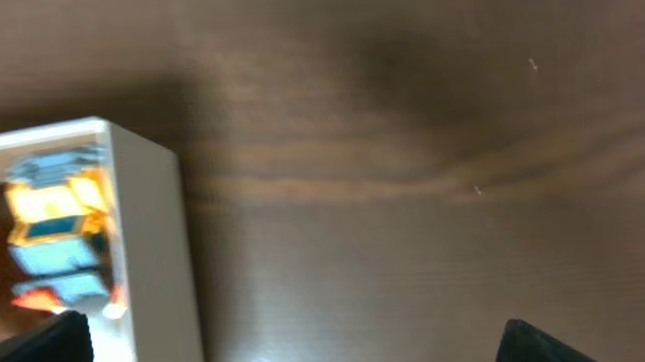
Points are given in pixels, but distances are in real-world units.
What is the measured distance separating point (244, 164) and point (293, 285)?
0.292 feet

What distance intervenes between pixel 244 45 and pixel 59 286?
0.196m

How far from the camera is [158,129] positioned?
0.296m

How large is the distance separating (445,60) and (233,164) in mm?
162

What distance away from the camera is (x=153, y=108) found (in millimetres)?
298

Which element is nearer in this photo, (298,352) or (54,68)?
(298,352)

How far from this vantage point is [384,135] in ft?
0.969

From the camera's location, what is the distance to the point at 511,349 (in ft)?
0.303

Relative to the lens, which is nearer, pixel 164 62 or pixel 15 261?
pixel 15 261

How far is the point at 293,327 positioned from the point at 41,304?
0.494 feet

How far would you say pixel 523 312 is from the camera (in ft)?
0.928

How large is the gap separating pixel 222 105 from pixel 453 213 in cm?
17.4

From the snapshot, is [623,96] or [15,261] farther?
[623,96]

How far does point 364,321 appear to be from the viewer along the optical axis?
28.2 cm

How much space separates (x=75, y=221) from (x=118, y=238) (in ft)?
0.127

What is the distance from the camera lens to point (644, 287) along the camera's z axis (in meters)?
0.284

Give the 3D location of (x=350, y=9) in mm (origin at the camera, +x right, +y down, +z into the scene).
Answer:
(19, -120, 305)

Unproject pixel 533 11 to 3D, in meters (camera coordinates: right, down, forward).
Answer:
(0.143, -0.115, 0.304)

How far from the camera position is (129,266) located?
0.627 feet

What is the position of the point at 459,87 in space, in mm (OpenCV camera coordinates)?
(92, -63, 299)

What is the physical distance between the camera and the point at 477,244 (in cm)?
28.8
